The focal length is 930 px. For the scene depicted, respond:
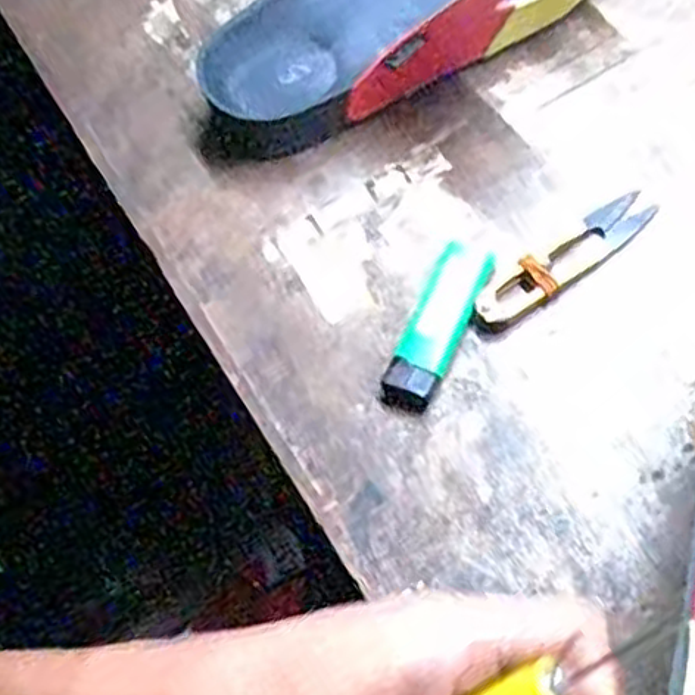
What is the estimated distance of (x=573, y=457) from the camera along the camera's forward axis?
1.228 ft

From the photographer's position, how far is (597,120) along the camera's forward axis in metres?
0.46

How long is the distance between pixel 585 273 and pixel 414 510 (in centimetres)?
13.5

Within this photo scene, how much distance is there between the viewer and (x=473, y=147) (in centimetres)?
46.1

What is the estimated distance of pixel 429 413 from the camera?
15.44 inches

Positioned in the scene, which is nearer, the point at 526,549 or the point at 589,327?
the point at 526,549

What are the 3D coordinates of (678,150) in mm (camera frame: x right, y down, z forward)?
(161, -95, 439)

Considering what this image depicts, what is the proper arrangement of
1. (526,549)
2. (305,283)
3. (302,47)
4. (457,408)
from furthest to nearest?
(302,47)
(305,283)
(457,408)
(526,549)

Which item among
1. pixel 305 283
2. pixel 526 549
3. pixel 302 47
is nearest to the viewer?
pixel 526 549

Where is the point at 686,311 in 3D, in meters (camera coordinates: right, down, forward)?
(0.150, -0.016, 0.395)

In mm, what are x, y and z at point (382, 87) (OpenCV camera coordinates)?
(18, -125, 456)

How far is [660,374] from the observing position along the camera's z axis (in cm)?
38.2

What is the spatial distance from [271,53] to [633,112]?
0.18m

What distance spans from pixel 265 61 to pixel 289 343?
0.15 meters

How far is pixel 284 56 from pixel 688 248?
0.22m

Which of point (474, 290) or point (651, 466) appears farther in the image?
point (474, 290)

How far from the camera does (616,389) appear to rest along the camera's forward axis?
0.38 meters

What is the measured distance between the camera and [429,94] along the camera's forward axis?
1.551 feet

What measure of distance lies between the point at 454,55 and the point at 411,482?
0.21 metres

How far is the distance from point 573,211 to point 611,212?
0.02 meters

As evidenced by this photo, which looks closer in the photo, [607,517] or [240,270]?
[607,517]

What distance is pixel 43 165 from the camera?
812 mm

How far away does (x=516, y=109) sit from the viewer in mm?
471
